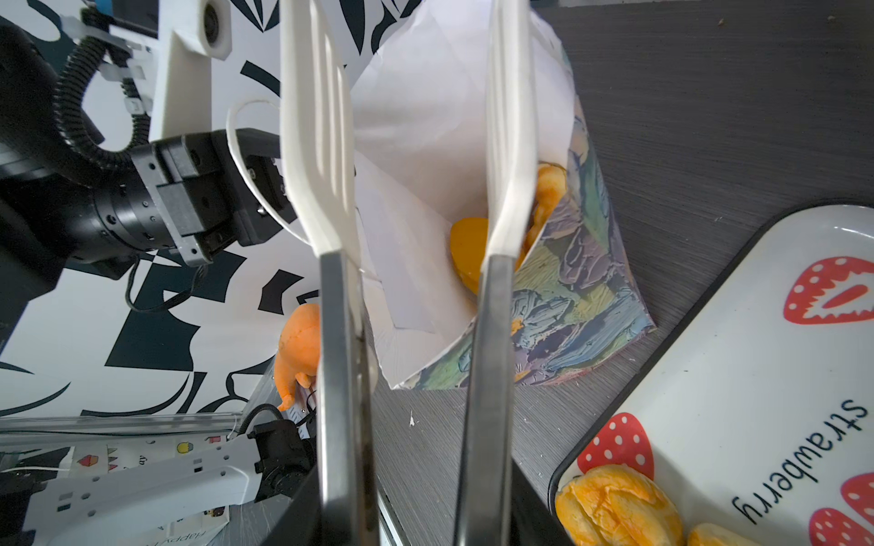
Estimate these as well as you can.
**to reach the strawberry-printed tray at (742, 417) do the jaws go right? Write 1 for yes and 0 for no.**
1

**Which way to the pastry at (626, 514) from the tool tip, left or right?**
right

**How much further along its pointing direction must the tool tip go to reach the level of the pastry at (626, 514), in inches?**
2.8

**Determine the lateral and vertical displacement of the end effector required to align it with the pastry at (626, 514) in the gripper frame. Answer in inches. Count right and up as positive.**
(6.6, -7.0)

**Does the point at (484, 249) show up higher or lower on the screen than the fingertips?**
higher

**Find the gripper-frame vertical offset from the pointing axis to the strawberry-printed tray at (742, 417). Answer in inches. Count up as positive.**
-4.6

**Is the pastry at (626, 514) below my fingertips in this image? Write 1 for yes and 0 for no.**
1

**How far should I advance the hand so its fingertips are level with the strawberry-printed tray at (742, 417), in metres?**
0.107

